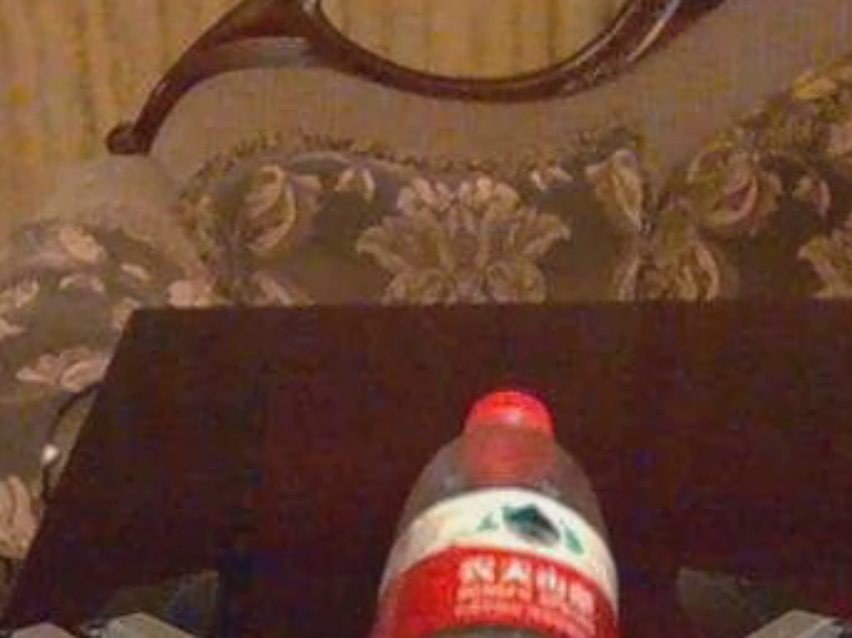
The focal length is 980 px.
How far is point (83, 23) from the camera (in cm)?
202.5
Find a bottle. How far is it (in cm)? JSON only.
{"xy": [500, 584], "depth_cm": 23.7}
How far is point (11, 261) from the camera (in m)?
1.168
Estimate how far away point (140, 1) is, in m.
2.017
